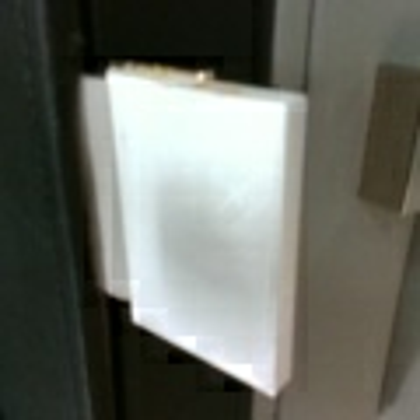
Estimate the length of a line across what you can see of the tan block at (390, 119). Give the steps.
Actual size ≈ 3.5 cm
Opposite edges: (390, 64), (390, 208)
Size in the image = 208 - 64 = 144 px
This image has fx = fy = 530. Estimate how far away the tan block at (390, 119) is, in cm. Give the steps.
Depth = focal length × actual size / size in the image = 530 × 3.5 / 144 = 12.9 cm
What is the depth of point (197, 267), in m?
0.08
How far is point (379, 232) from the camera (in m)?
0.16
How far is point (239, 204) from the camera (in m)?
0.07
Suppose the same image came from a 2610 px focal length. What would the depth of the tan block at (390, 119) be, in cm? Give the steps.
Depth = focal length × actual size / size in the image = 2610 × 3.5 / 144 = 63.4 cm
